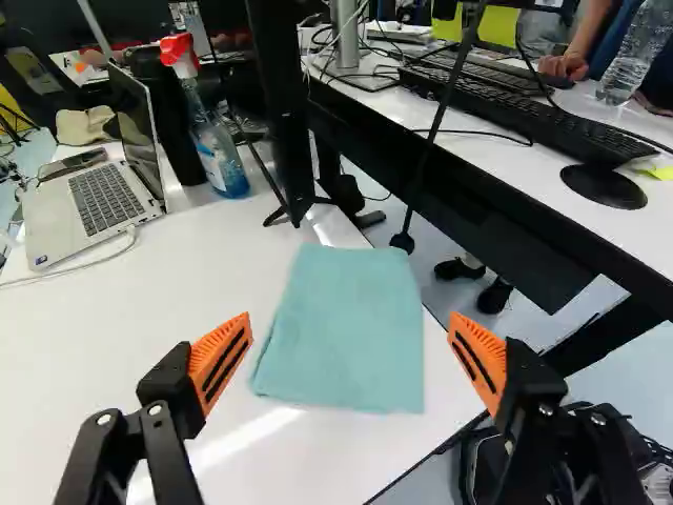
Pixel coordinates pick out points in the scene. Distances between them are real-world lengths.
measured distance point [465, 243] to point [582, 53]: 59 cm.
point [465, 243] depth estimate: 44 cm.
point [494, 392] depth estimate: 12 cm.
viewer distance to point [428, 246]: 152 cm.
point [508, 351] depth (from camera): 12 cm.
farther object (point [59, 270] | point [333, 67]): Point [333, 67].
